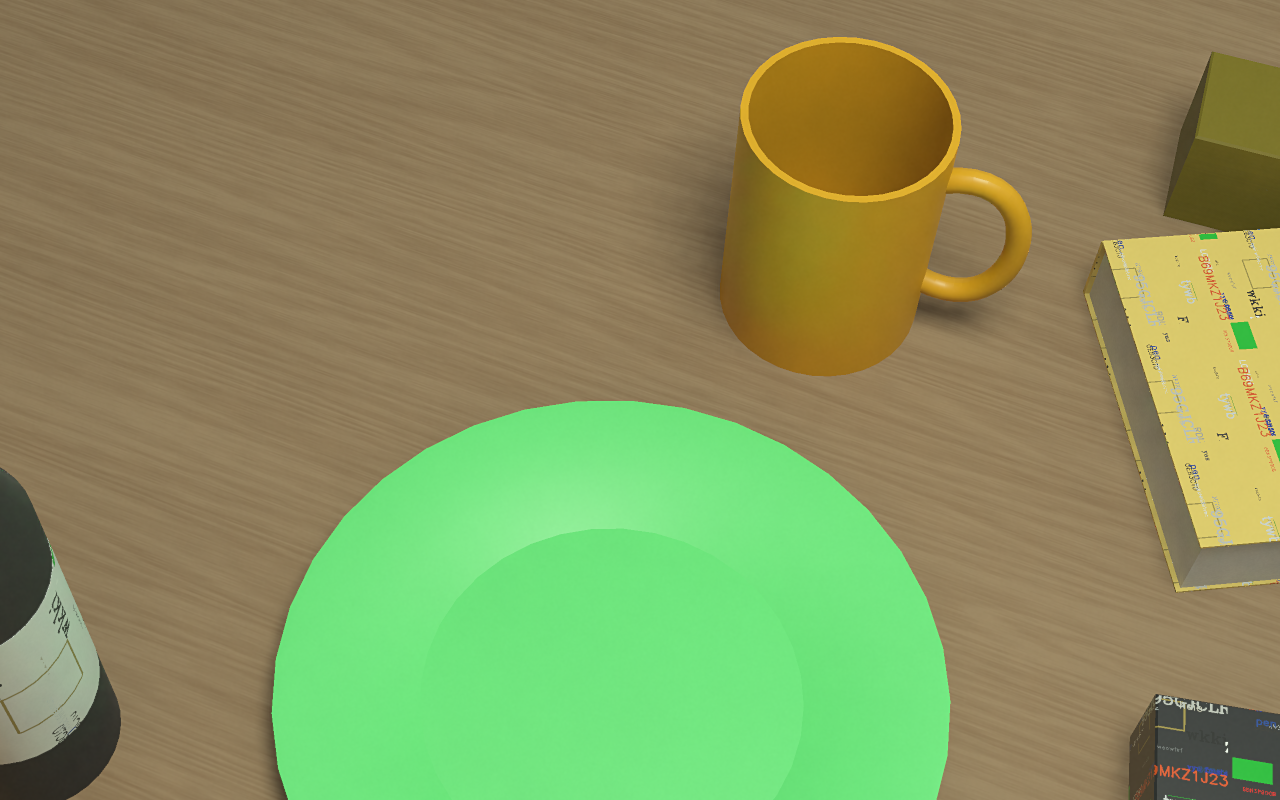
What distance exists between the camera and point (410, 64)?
0.88 meters

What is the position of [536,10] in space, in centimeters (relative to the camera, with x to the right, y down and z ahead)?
(-4.9, -18.3, 90.6)

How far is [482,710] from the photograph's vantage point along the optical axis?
2.301 ft

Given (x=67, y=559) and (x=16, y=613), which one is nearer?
(x=16, y=613)

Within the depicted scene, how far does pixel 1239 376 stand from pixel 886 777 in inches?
8.63

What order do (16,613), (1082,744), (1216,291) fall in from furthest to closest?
1. (1216,291)
2. (1082,744)
3. (16,613)

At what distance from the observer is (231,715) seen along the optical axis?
27.60 inches

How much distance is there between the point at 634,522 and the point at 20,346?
0.26 meters

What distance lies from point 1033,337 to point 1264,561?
0.14m

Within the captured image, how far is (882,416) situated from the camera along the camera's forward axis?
78.5cm

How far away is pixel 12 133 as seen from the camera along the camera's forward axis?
0.85m

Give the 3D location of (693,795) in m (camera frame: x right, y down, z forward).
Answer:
(0.019, 0.140, 0.686)

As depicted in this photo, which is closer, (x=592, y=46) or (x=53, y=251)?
(x=53, y=251)

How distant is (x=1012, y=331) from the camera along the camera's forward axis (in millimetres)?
811

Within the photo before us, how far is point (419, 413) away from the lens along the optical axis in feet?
2.55

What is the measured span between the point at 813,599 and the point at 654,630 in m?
0.06

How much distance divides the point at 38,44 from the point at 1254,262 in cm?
54.5

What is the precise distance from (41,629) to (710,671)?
0.24 m

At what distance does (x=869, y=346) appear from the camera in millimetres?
783

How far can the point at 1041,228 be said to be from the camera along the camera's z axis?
0.84 meters

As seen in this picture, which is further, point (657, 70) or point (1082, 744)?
point (657, 70)

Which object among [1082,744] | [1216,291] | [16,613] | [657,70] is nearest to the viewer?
[16,613]

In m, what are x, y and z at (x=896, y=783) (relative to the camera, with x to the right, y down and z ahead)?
(0.090, 0.135, 0.681)
